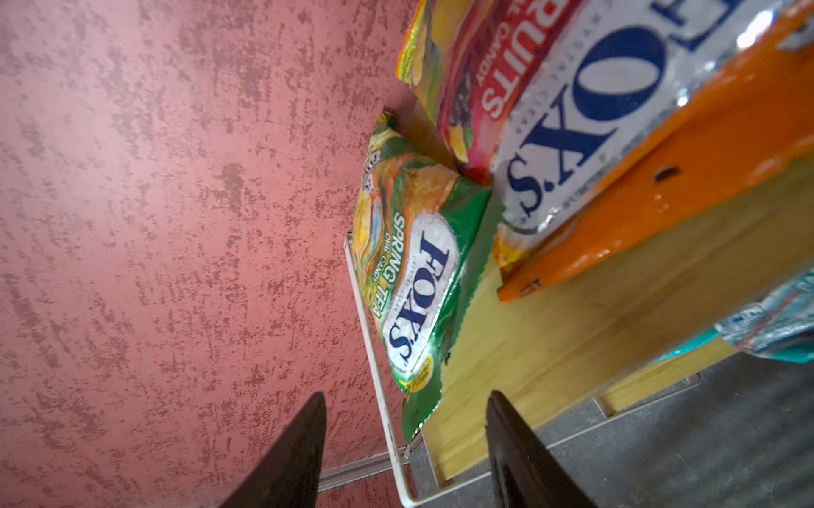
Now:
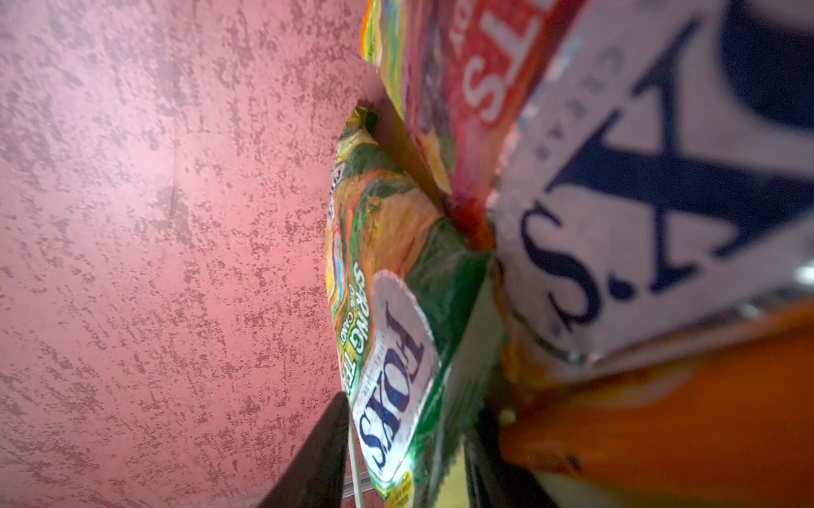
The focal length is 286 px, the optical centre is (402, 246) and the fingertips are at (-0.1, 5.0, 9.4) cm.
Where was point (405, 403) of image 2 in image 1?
[431, 300]
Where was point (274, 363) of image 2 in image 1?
[285, 332]
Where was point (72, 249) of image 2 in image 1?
[146, 209]
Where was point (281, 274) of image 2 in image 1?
[305, 246]
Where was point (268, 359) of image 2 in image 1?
[280, 328]
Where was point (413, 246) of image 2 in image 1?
[443, 193]
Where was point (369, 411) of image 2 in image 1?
[399, 320]
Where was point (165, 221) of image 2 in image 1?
[224, 191]
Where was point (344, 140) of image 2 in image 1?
[377, 135]
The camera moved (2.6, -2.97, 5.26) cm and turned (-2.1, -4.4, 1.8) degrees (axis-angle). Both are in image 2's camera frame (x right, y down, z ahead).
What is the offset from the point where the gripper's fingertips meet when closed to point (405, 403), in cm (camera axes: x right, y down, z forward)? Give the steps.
In image 1: (431, 300)
Lens distortion: small
With the camera's turn undone = (431, 300) rotated by (2.1, 4.4, -1.8) degrees = (455, 288)
Disparity in y = 288 - 403 = -115 px
Pixels from centre = 288 - 246 = 42 px
Depth = (focal length * move down - pixels from centre * move ahead) / disparity = (286 * (-2.97) - 42 * 5.26) / (-115) = (-849.42 - 220.92) / (-115) = -1070.34 / (-115) = 9.3 cm
Right of the camera ~ 0.1 cm
Down from the camera ~ 4.8 cm
Offset = (right, down, depth) - fingertips = (0.1, 4.8, 9.3) - (-0.1, 5.0, 9.4) = (0.2, -0.2, -0.1) cm
Between the fingers? yes
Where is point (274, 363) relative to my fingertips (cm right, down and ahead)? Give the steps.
In image 1: (285, 332)
Lens distortion: small
With the camera's turn undone = (285, 332) rotated by (2.1, 4.4, -1.8) degrees = (313, 322)
Disparity in y = 322 - 363 = -41 px
Pixels from centre = 322 - 246 = 76 px
Depth = (focal length * move down - pixels from centre * move ahead) / disparity = (286 * (-2.97) - 76 * 5.26) / (-41) = (-849.42 - 399.76) / (-41) = -1249.18 / (-41) = 30.5 cm
Right of the camera ~ -13.6 cm
Down from the camera ~ 11.6 cm
Offset = (right, down, depth) - fingertips = (-13.6, 11.6, 30.5) - (-0.1, 5.0, 9.4) = (-13.5, 6.6, 21.1) cm
Between the fingers? no
